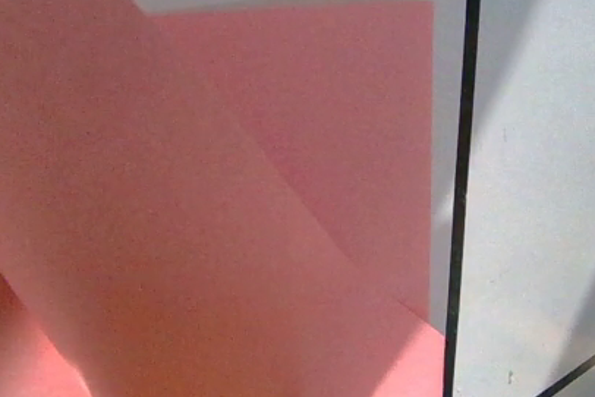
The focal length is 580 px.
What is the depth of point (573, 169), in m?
0.132
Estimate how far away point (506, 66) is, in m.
0.106
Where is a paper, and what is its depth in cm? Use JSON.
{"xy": [210, 309], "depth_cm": 7.5}
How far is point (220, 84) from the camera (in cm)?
7.0
